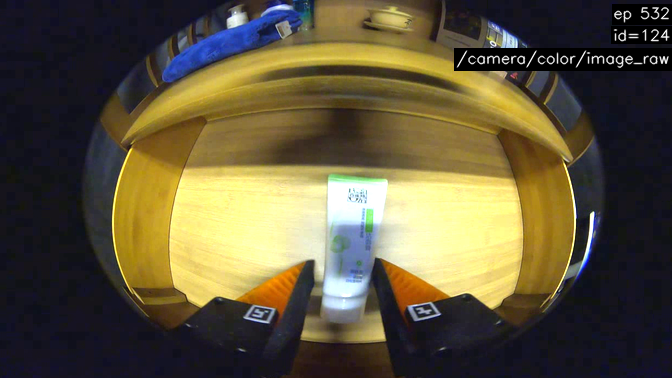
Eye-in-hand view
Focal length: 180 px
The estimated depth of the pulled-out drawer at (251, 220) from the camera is 16.0 centimetres.
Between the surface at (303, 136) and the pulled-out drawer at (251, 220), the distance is 11.6 centimetres.
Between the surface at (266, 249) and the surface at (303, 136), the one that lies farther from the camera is the surface at (303, 136).
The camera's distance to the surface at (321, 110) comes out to 20.0 centimetres.
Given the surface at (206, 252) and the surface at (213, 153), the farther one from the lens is the surface at (213, 153).
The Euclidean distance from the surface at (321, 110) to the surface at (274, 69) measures 10.1 centimetres.
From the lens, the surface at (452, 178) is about 17.0 centimetres away.
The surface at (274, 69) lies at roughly 10.3 centimetres from the camera.
